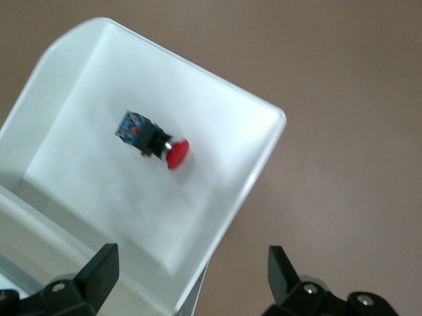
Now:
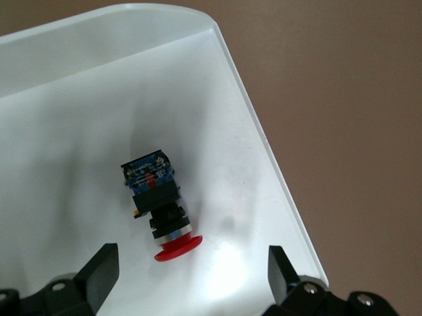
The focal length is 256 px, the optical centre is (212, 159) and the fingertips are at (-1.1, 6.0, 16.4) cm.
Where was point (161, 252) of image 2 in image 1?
[169, 164]
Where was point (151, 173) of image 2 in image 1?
[133, 126]
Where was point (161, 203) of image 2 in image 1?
[148, 136]
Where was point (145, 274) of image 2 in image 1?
[176, 185]
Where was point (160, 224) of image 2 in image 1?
[156, 148]
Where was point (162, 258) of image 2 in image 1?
[173, 166]
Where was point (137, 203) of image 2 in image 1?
[137, 146]
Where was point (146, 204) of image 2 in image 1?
[142, 143]
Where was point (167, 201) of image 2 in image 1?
[151, 133]
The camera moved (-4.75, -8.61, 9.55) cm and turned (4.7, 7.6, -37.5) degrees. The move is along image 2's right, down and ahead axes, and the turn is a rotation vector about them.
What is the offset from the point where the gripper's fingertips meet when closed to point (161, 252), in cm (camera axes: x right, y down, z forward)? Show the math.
In image 1: (169, 164)
Lens distortion: small
Without the rotation = (169, 164) rotated by (-4.7, -7.6, 37.5) degrees = (135, 145)
Disparity in y = 145 - 252 = -107 px
Pixels from centre = 145 - 159 = -14 px
Depth = (focal length * move down - pixels from centre * move ahead) / disparity = (256 * (-8.61) - (-14) * 9.55) / (-107) = (-2204.16 - (-133.7)) / (-107) = -2070.46 / (-107) = 19.4 cm
Right of the camera = (x - centre x) * depth / focal length = (161 - 212) * 19.4 / 256 = -3.9 cm
Down from the camera = (y - centre y) * depth / focal length = (252 - 159) * 19.4 / 256 = 7.0 cm
From the fingertips = (right, down, depth) - fingertips = (-3.9, 7.0, 19.4) - (-1.1, 6.0, 16.4) = (-2.8, 1.0, 3.0) cm
Between the fingers? no
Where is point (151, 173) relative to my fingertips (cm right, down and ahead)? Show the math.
In image 1: (133, 126)
Lens distortion: small
Without the rotation = (133, 126) rotated by (-4.7, -7.6, 37.5) degrees = (130, 92)
Disparity in y = 92 - 173 = -81 px
Pixels from centre = 92 - 159 = -67 px
Depth = (focal length * move down - pixels from centre * move ahead) / disparity = (256 * (-8.61) - (-67) * 9.55) / (-81) = (-2204.16 - (-639.85)) / (-81) = -1564.31 / (-81) = 19.3 cm
Right of the camera = (x - centre x) * depth / focal length = (151 - 212) * 19.3 / 256 = -4.6 cm
Down from the camera = (y - centre y) * depth / focal length = (173 - 159) * 19.3 / 256 = 1.1 cm
From the fingertips = (right, down, depth) - fingertips = (-4.6, 1.1, 19.3) - (-1.1, 6.0, 16.4) = (-3.5, -4.9, 2.9) cm
Between the fingers? no
